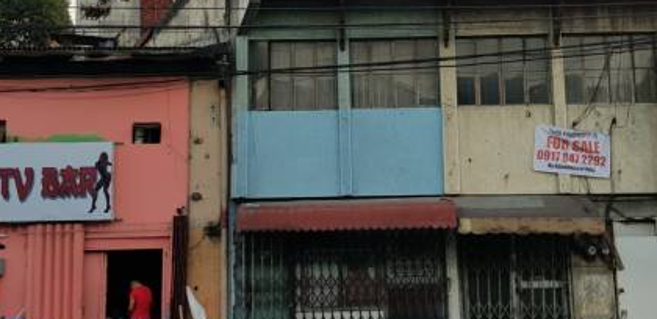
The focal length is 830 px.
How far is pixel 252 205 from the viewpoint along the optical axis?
46.4 ft

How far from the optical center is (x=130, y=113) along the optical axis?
1456 centimetres

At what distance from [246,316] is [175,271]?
4.70 ft

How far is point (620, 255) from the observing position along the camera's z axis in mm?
14608

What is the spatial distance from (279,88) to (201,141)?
1706 mm

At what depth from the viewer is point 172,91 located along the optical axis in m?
14.7

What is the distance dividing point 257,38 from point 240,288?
445 cm

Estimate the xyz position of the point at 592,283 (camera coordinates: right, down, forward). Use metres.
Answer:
(4.59, 2.17, 14.64)

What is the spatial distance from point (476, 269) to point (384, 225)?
6.83ft

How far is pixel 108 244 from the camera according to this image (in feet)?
46.6

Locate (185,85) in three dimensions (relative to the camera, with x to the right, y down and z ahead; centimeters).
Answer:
(-255, -132, 1466)

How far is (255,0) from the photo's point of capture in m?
14.2

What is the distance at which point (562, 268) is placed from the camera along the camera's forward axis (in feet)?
48.1

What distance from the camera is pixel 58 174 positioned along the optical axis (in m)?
14.0

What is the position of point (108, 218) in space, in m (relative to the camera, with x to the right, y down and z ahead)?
(-3.74, 1.00, 14.03)

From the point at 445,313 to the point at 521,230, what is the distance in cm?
205

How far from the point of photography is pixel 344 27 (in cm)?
1481

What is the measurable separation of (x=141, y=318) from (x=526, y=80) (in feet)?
26.0
